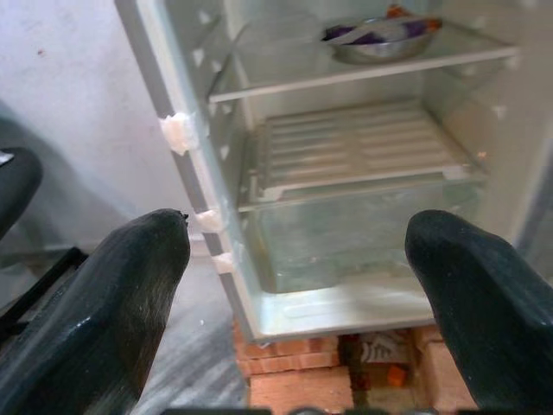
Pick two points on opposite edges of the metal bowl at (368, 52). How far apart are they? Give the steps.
Physical size: about 11.6 cm
Edges: (335, 56), (428, 45)
Size in pixels = sqrt((428 - 335)^2 + (56 - 45)^2) = 94 px
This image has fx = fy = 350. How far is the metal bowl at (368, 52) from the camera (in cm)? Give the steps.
Depth = focal length * physical size / size in pixels = 350 * 11.6 / 94 = 43.2 cm
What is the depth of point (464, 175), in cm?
51.9
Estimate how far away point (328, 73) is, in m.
0.446
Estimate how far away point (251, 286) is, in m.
0.593
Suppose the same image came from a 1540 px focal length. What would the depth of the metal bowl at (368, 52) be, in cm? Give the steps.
Depth = focal length * physical size / size in pixels = 1540 * 11.6 / 94 = 190.0 cm
